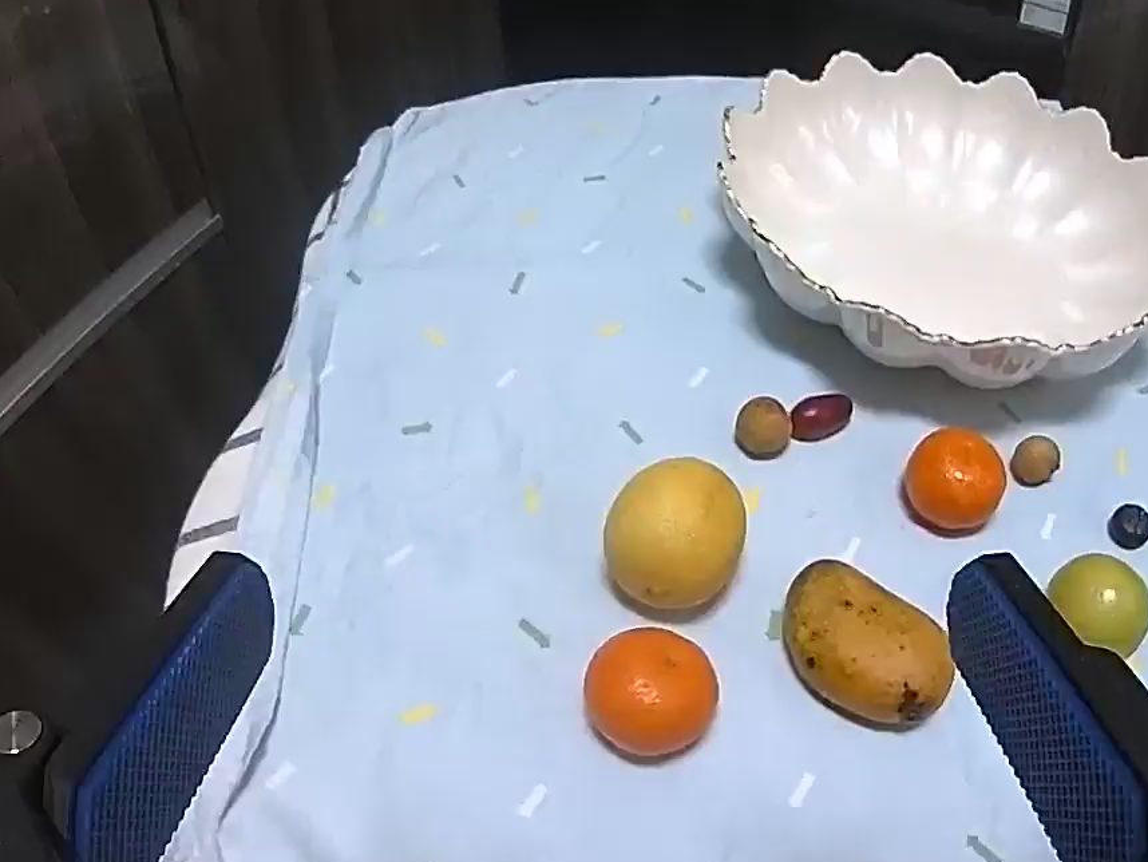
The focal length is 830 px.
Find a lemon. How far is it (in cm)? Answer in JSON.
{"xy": [675, 524], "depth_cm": 28.9}
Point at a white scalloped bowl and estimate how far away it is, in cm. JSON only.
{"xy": [972, 233], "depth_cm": 48.0}
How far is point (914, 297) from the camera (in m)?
0.44
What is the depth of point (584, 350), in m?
0.42
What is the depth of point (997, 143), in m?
0.51
